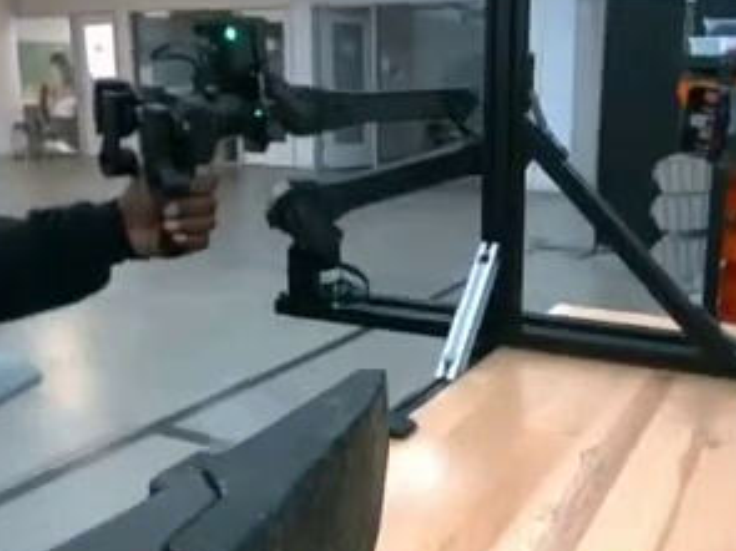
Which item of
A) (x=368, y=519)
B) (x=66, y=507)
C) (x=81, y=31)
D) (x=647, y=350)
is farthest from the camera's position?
(x=81, y=31)

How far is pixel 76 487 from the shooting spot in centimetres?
234.9

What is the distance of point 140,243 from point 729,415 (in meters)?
0.52

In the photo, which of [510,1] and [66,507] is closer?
[510,1]

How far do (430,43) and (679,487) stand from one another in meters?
4.60

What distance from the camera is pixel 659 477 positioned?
1.774ft

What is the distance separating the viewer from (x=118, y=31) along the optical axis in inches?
199.83

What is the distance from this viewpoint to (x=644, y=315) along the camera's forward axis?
87.8 centimetres

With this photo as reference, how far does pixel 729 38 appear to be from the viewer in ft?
8.05

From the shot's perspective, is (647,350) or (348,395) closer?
(348,395)

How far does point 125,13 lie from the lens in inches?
200.25

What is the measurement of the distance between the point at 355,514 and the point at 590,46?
4.99 meters

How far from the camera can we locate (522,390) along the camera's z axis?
2.313 ft

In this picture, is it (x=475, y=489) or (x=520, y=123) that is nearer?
(x=475, y=489)

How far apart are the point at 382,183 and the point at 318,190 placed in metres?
0.07

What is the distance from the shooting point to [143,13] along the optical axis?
200.55 inches

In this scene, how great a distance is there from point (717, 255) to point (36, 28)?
424.1cm

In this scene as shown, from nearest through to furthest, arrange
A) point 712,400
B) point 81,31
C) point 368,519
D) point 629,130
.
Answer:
point 368,519
point 712,400
point 629,130
point 81,31

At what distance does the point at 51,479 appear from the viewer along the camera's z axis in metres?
2.40

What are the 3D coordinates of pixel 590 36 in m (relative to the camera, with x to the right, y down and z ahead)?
(1.333, -1.438, 4.675)

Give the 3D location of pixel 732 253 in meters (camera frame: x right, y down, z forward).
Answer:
(1.193, -0.073, 2.499)

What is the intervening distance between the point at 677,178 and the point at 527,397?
2.17 metres

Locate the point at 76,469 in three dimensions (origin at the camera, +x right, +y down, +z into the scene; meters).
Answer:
(-0.814, 0.552, 2.450)
